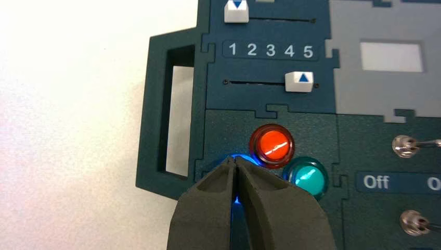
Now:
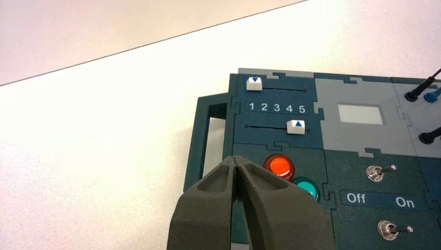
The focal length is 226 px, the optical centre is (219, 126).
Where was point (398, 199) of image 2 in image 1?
[432, 180]
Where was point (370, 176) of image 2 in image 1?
[397, 151]
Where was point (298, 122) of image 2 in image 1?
[303, 75]
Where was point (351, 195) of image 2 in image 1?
[369, 178]
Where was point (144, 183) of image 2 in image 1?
[98, 156]
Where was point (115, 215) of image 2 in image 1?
[64, 198]
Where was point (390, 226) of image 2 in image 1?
[419, 221]
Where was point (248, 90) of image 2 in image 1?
[227, 22]
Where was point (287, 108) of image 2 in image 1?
[287, 51]
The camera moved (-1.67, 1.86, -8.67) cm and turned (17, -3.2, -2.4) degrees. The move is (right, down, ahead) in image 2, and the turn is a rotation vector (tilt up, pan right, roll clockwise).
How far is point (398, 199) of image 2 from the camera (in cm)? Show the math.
Same point in image 1: (432, 180)
Lens distortion: small
Corrected for the turn = (432, 180) rotated by (-17, 3.2, 2.4) degrees = (486, 277)
Shift in x = 486 - 398 = 88 px
Pixels from centre = 486 - 219 = 267 px
Depth = (focal length × move right - pixels from centre × move ahead) / shift = (226 × (-1.67) - 267 × (-8.67)) / 88 = (-377.42 - (-2314.89)) / 88 = 1937.47 / 88 = 22.0 cm
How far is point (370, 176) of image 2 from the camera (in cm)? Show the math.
Same point in image 1: (397, 151)
Lens distortion: small
Corrected for the turn = (397, 151) rotated by (-17, 3.2, 2.4) degrees = (433, 236)
Shift in x = 433 - 370 = 63 px
Pixels from centre = 433 - 219 = 214 px
Depth = (focal length × move right - pixels from centre × move ahead) / shift = (226 × (-1.67) - 214 × (-8.67)) / 63 = (-377.42 - (-1855.38)) / 63 = 1477.96 / 63 = 23.5 cm
